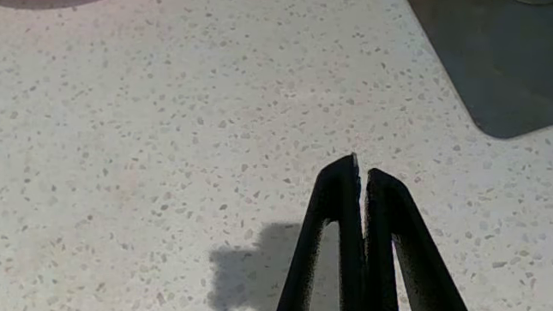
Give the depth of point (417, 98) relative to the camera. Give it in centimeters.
30.5cm.
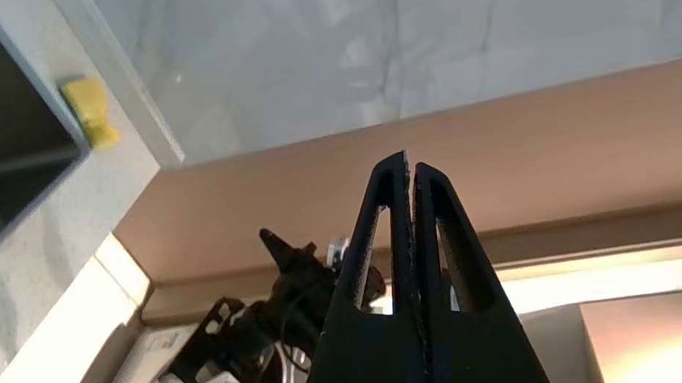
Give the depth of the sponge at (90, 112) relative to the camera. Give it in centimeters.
70.1cm.
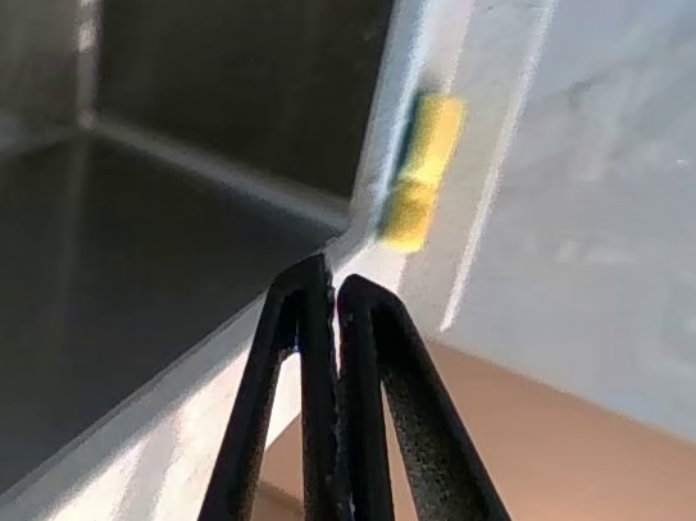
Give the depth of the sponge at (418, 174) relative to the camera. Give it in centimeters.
54.4cm.
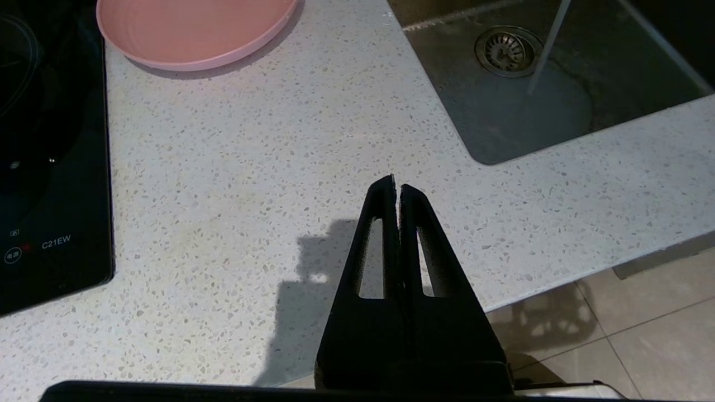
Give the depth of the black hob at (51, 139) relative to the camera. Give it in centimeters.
31.2cm.
